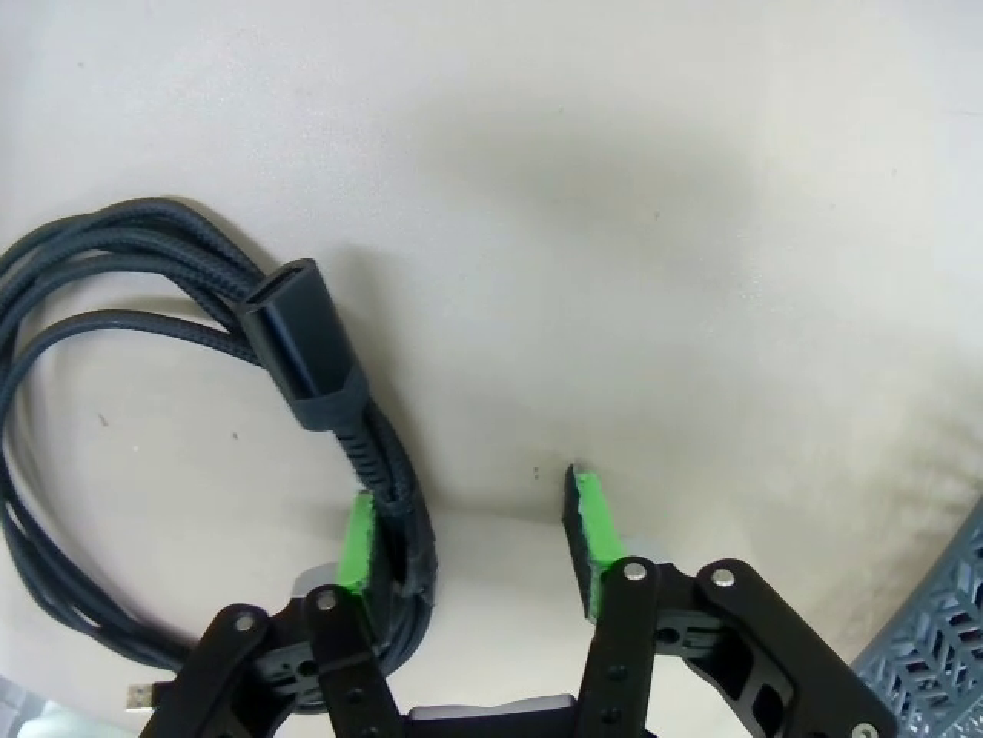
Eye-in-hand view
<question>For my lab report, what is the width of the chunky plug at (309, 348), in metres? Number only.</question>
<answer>0.017</answer>
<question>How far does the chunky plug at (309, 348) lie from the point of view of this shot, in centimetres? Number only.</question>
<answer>10.0</answer>
